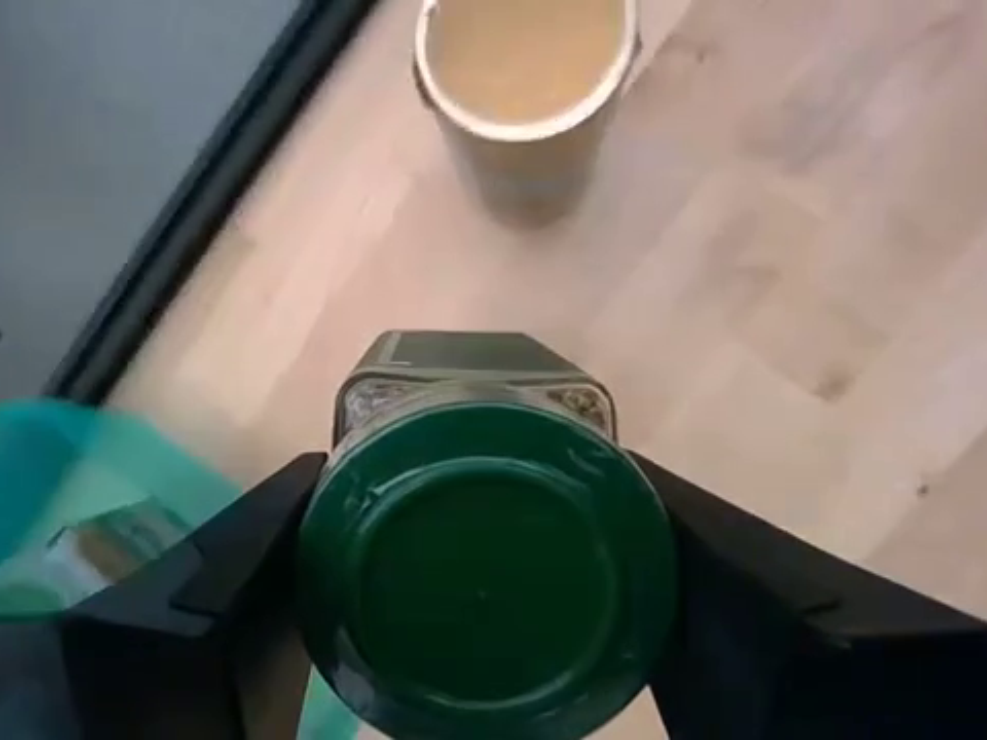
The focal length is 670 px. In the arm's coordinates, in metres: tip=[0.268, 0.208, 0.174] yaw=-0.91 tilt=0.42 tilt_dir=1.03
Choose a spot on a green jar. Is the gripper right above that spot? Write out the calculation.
Green jar: at (488, 560)
Spot straight below the gripper: (457, 492)
Error right in the image ≈ 0.006 m
Error up in the image ≈ -0.004 m
Image right, in the arm's axes = (cos(yaw), sin(yaw)) = (cos(-0.91), sin(-0.91)) = (0.614, -0.790)
Image up, in the arm's axes = (-sin(yaw), cos(yaw)) = (0.790, 0.614)
Move = error right × image right + error up × image up = 0.006 × (0.614, -0.790) + (-0.004) × (0.790, 0.614) = (0.001, -0.007) m
Goal = tip + move = (0.268, 0.208) + (0.001, -0.007) = (0.269, 0.201) m
Distance to move = √(0.001² + (-0.007)²) = 0.007 m
Lined up (within 0.02 m)? 0.007 < 0.02, so yes
